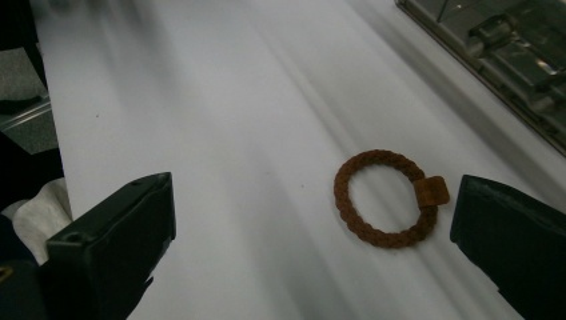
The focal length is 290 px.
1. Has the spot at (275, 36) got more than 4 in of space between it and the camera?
yep
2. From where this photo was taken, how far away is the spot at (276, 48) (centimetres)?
about 21.1 cm
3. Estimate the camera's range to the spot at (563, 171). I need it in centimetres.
about 14.9 cm
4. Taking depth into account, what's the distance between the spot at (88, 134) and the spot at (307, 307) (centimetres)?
about 18.4 cm
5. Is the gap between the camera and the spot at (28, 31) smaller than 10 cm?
nope
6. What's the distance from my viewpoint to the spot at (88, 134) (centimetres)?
about 20.2 cm
